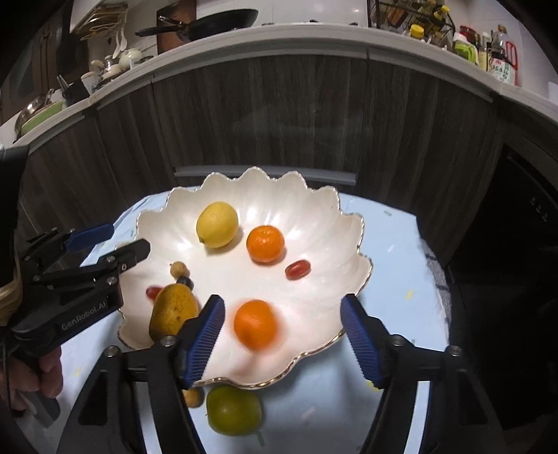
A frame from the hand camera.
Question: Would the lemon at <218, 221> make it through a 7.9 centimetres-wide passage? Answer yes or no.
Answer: yes

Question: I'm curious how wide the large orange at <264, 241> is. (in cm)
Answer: 4.4 centimetres wide.

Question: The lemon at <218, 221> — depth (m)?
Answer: The depth is 0.252 metres.

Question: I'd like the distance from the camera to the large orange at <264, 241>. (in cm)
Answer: About 24.3 centimetres.

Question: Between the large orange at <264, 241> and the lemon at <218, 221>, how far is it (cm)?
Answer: About 6.3 centimetres, straight-line.

